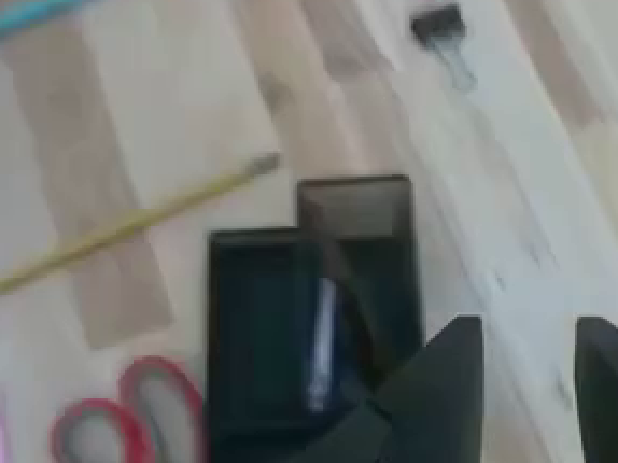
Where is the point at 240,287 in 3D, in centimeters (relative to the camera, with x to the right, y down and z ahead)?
(-3.7, 3.2, 41.6)

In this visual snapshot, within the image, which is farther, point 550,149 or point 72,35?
point 72,35

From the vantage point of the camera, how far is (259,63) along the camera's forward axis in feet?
1.509

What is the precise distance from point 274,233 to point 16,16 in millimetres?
213

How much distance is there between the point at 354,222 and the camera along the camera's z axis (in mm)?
419

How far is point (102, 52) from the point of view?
0.468m

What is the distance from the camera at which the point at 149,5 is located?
1.565ft

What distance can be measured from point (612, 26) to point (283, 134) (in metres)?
0.239

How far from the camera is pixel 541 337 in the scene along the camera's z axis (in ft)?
1.292

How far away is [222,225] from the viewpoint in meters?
0.429

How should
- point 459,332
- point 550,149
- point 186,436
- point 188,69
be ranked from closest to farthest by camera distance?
point 459,332 → point 186,436 → point 550,149 → point 188,69

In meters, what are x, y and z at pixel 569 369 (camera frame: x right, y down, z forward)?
(0.151, 0.081, 0.387)

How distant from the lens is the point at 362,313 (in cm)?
40.5

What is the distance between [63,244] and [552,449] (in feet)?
0.978

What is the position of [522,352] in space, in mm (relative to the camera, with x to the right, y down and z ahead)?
(123, 70, 392)

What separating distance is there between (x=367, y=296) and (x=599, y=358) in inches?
12.71

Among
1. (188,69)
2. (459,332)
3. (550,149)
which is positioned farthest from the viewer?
(188,69)

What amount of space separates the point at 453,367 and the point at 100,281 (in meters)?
0.364

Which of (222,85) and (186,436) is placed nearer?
(186,436)

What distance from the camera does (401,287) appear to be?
0.407 m

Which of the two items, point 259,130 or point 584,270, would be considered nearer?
point 584,270

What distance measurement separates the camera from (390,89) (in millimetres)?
449

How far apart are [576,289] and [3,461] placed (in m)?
0.321
